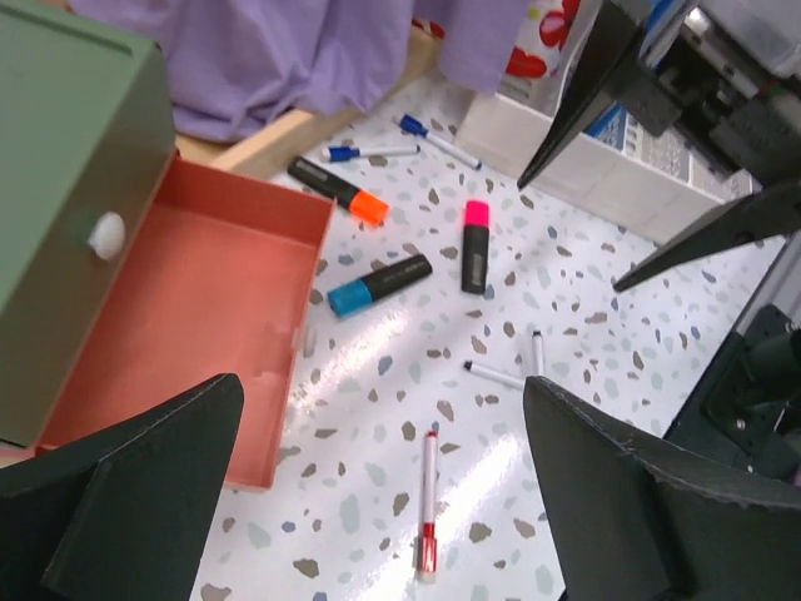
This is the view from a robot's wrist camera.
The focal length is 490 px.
<question>Measured only along the gripper's pointing direction, how far away from the fingertips is the orange highlighter at pixel (357, 200)?</question>
<answer>0.314 m.</answer>
<question>Distance of the red marker at pixel (427, 569) from the gripper fingertips?</question>
<answer>0.273 m.</answer>
<question>Could you work out how far sideways the hand must move to line up with the orange highlighter at pixel (357, 200)?</question>
<answer>0.040 m to the left.</answer>
<question>Moving forward 0.4 m along where it's aimed, does the hand stay short of the blue-capped black marker at pixel (366, 291)? Yes or no?</question>
<answer>No.</answer>
<question>Does reaching the blue-capped black marker at pixel (366, 291) mean moving the hand left or right?</question>
<answer>Left.</answer>
